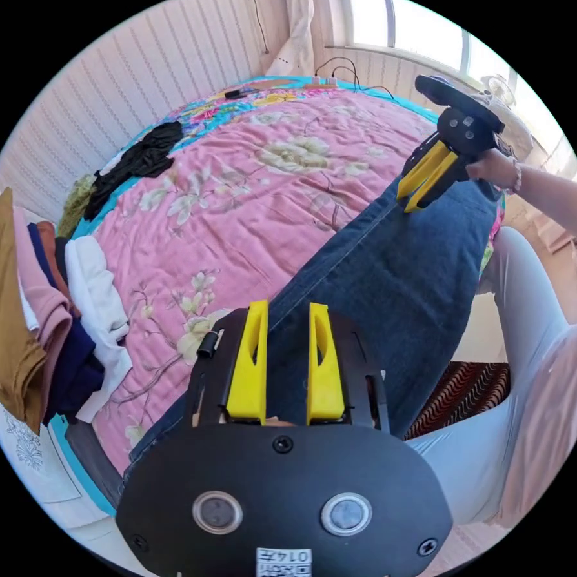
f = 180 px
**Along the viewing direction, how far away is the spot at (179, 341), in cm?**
22.5 cm

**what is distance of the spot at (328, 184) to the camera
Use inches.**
12.0 in

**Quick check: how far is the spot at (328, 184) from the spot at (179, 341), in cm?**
35.9 cm

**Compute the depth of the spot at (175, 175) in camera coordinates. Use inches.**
15.2 in

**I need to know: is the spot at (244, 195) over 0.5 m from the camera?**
no

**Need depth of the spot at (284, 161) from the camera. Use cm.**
35.9 cm

